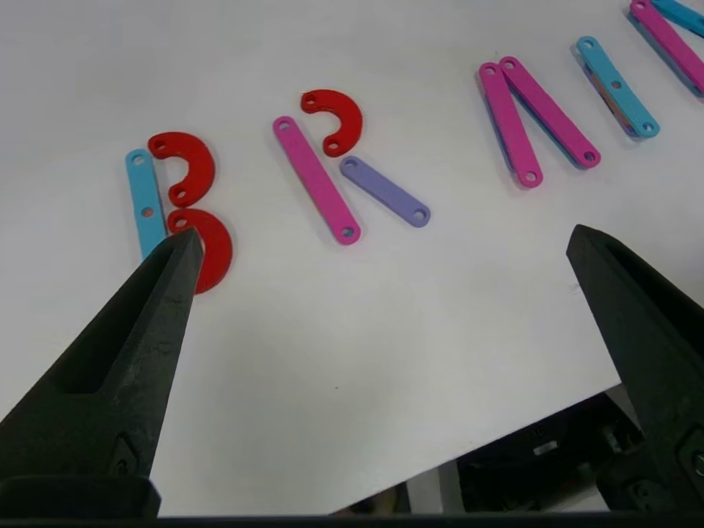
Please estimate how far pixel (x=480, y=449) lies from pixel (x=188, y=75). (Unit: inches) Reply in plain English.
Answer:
Around 15.5 in, point to point.
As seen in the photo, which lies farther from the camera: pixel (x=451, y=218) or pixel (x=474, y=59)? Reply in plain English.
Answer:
Pixel (x=474, y=59) is more distant.
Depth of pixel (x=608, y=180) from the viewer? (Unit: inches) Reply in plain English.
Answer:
Somewhere near 15.2 in.
